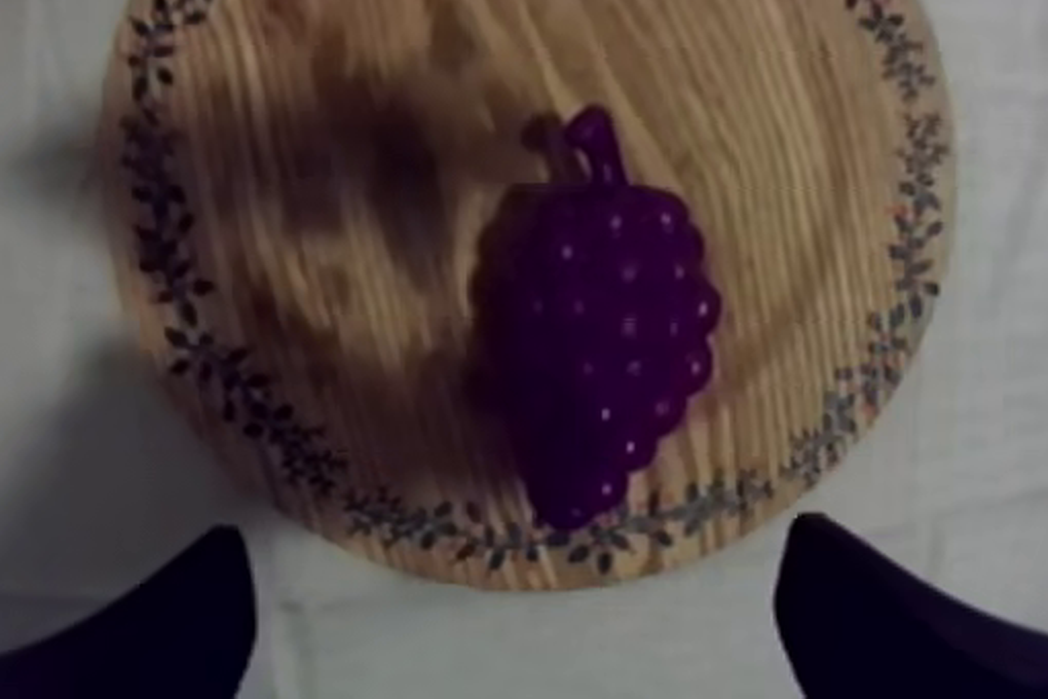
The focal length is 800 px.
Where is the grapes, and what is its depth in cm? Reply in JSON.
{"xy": [596, 348], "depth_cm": 28.7}
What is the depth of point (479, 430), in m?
0.31
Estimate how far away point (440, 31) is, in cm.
29.5
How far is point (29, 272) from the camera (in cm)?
29.1
